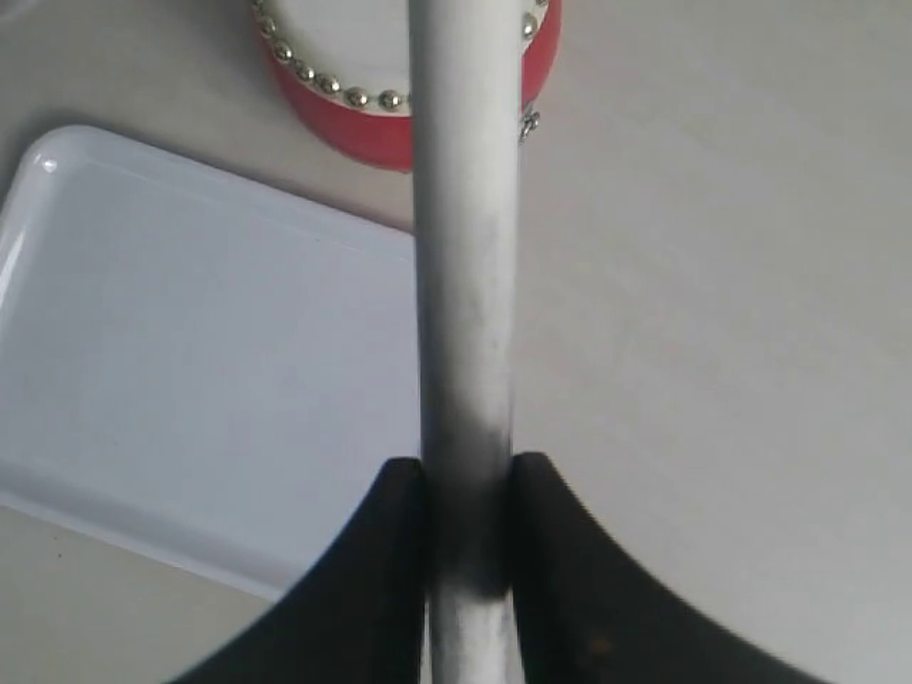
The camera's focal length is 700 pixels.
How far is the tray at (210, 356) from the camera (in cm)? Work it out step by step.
Real size ≈ 19.9 cm
Opposite edges: (134, 550), (259, 185)
Apparent size = √((259 - 134)² + (550 - 185)²) = 386 px
Distance = focal length × real size / apparent size = 700 × 19.9 / 386 = 36.1 cm
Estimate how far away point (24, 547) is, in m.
0.36
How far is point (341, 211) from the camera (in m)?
0.37
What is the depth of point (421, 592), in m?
0.10
